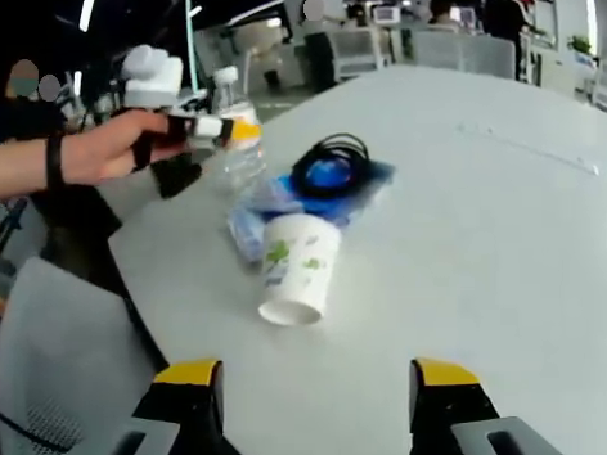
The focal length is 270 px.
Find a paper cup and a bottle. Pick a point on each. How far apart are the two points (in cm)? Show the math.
Paper cup: pixel (301, 244), depth ≈ 22.5 cm
Bottle: pixel (238, 163), depth ≈ 37.9 cm
Difference across the image ≈ 15.0 cm
Depth difference = 37.9 − 22.5 = 15.4 cm
Straight-line distance = √(difference across the image² + depth difference²) = √(15.0² + 15.4²) = 21.5 cm
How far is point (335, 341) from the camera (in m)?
0.216
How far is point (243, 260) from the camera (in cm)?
31.1
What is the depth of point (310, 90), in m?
3.422
